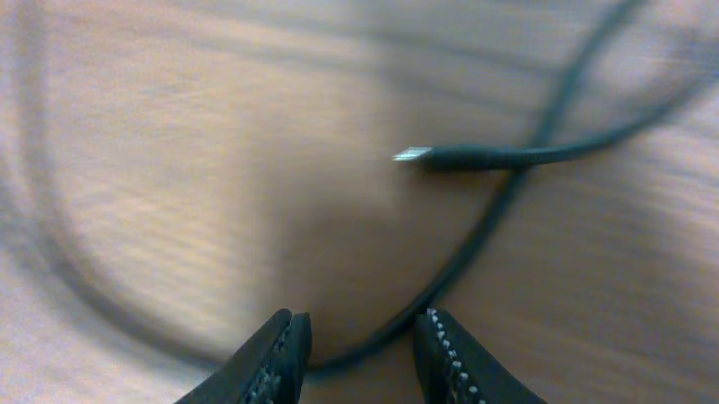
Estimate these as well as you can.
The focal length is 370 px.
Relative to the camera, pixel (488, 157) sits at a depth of 0.11 metres.
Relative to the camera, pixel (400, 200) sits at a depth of 0.11 metres.
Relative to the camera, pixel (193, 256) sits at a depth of 0.11 metres.
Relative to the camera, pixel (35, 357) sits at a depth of 0.11 metres.
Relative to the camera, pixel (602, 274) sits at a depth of 0.10 metres.
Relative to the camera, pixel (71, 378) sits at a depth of 0.11 metres.
